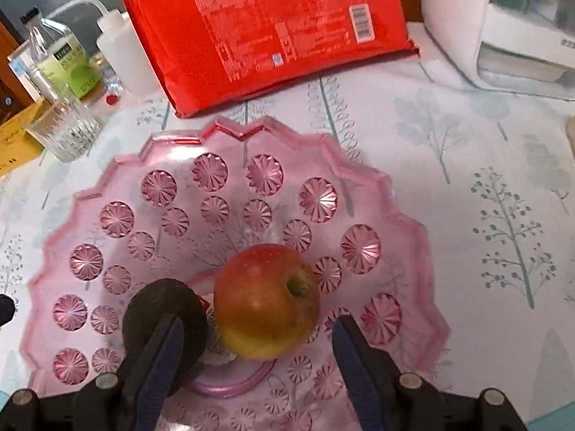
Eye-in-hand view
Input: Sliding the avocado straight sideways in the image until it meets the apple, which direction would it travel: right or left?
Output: Right.
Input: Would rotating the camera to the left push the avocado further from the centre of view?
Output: No.
